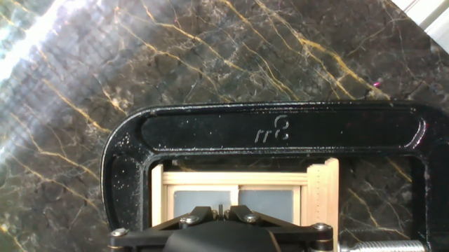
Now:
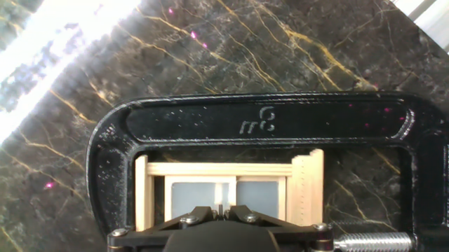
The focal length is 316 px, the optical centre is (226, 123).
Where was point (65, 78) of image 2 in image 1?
[77, 85]
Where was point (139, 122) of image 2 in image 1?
[153, 130]
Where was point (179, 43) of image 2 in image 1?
[192, 51]
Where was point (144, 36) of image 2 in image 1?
[158, 43]
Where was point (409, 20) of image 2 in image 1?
[420, 29]
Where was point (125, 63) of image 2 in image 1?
[138, 70]
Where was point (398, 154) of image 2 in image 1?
[409, 162]
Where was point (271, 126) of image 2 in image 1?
[286, 135]
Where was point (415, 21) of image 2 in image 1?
[426, 30]
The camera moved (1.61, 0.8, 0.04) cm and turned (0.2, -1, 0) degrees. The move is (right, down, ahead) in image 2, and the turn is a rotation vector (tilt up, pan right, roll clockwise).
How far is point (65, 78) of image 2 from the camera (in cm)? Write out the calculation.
Match in image 1: (77, 85)
Lens distortion: small
Corrected for the turn = (77, 85) rotated by (-0.2, 1, 0) degrees = (84, 86)
Disparity in x = 84 − 65 = 19 px
Pixels from centre = 84 − 226 = -142 px
Depth = (focal length × move right − pixels from centre × move ahead) / disparity = (316 × 1.61 − (-142) × 0.04) / 19 = (508.76 − (-5.68)) / 19 = 514.44 / 19 = 27.1 cm
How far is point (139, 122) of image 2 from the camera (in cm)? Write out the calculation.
Match in image 1: (153, 130)
Lens distortion: small
Corrected for the turn = (153, 130) rotated by (-0.2, 1, 0) degrees = (159, 131)
Disparity in x = 159 − 139 = 20 px
Pixels from centre = 159 − 226 = -67 px
Depth = (focal length × move right − pixels from centre × move ahead) / disparity = (316 × 1.61 − (-67) × 0.04) / 20 = (508.76 − (-2.68)) / 20 = 511.44 / 20 = 25.6 cm
